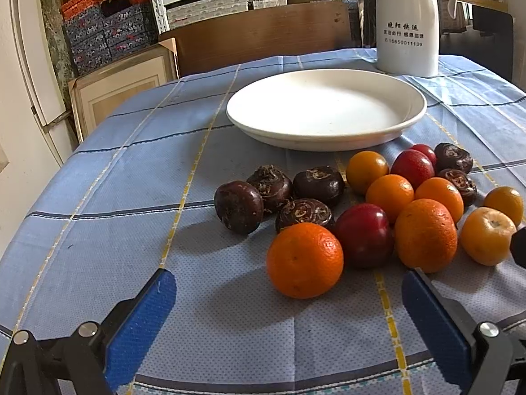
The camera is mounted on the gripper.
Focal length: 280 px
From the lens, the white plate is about 37.1 cm away.
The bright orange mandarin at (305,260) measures 4.3 cm across.
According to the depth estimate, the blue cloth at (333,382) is 11.8 cm from the camera.
